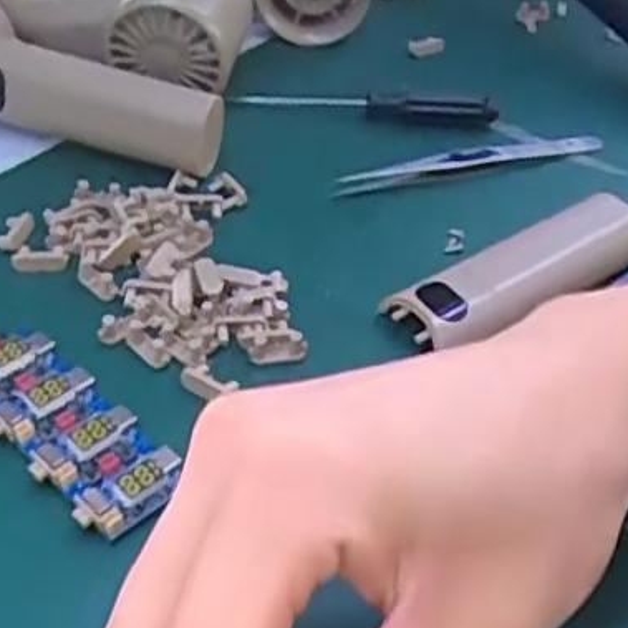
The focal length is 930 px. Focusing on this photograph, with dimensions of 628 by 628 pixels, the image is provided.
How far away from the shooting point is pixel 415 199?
378 mm

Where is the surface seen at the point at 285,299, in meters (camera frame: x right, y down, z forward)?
(-0.010, -0.005, 0.322)

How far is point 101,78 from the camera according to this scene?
375 mm

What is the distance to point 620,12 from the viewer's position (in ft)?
1.530

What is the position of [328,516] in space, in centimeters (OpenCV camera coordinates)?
(0.2, 3.3, 14.9)

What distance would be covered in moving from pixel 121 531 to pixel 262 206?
159 mm

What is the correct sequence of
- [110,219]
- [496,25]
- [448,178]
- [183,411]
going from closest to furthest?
[183,411] < [110,219] < [448,178] < [496,25]

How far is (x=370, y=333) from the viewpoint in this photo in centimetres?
32.5

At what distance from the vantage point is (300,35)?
478 millimetres

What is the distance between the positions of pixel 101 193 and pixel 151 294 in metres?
0.064

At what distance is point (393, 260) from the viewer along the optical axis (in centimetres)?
34.9

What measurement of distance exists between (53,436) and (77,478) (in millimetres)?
18

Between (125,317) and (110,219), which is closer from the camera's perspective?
(125,317)

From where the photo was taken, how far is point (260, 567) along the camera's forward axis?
148mm

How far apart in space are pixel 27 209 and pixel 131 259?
0.049 metres

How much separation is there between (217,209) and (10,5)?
0.566 ft

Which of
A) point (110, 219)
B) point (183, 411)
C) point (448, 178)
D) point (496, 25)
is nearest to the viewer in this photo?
point (183, 411)

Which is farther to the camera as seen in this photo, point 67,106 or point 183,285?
point 67,106

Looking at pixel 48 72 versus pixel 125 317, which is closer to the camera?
pixel 125 317

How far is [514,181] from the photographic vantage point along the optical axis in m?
0.402

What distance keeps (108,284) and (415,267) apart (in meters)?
0.112

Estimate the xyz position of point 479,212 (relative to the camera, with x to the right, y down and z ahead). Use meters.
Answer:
(0.068, -0.041, 0.379)

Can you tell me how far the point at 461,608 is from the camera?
0.160 meters
